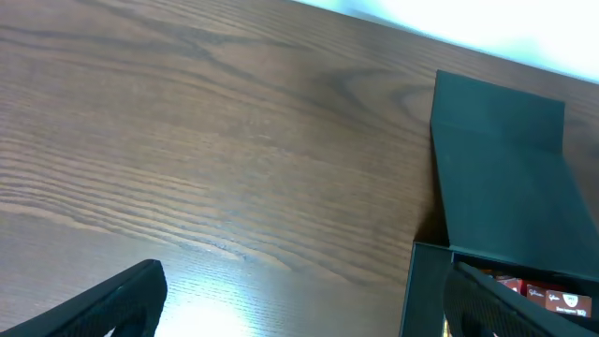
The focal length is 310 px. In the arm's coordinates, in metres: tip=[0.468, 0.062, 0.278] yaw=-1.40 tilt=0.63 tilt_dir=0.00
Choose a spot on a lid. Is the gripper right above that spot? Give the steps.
Lid: at (520, 224)
Going straight down, the gripper lands at: (271, 232)
Offset right in the image: about 0.283 m
Offset up in the image: about 0.014 m
Image right, in the arm's axes = (cos(yaw), sin(yaw)) = (cos(-1.40), sin(-1.40)) = (0.170, -0.985)
Image up, in the arm's axes = (-sin(yaw), cos(yaw)) = (0.985, 0.170)
Move = offset right * image right + offset up * image up = 0.283 * (0.170, -0.985) + 0.014 * (0.985, 0.170) = (0.062, -0.276) m
Target = tip + move = (0.468, 0.062) + (0.062, -0.276) = (0.530, -0.214) m
Length of the move = sqrt(0.062^2 + (-0.276)^2) = 0.283 m
Lined up (within 0.02 m)? 0.283 >= 0.02, so no
